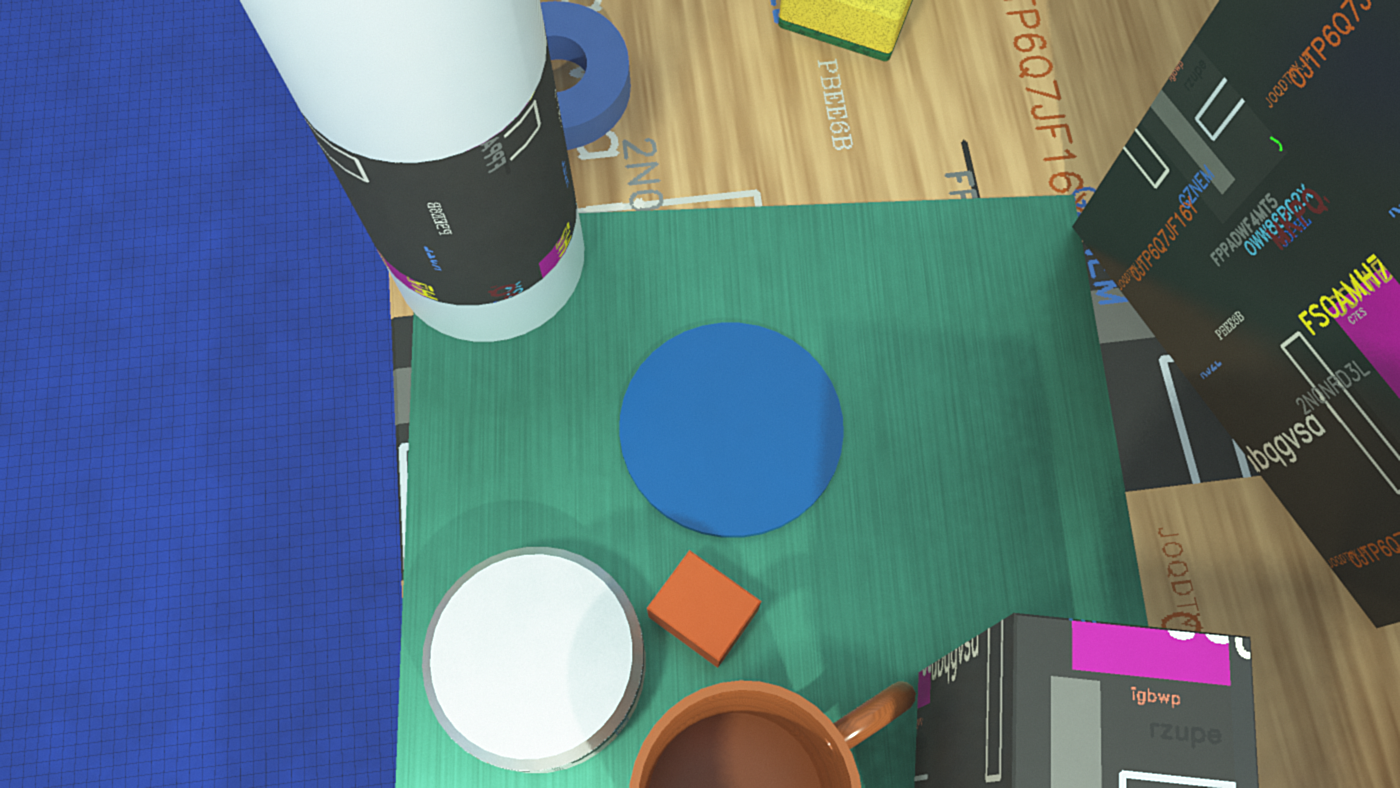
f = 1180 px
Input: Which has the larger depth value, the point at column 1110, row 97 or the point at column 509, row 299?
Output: the point at column 1110, row 97
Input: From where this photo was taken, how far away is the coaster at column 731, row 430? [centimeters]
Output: Depth: 51.5 centimeters.
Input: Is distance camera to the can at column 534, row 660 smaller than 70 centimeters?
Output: Yes.
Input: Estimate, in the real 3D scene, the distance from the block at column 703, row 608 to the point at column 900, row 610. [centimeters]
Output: 8.6 centimeters or so.
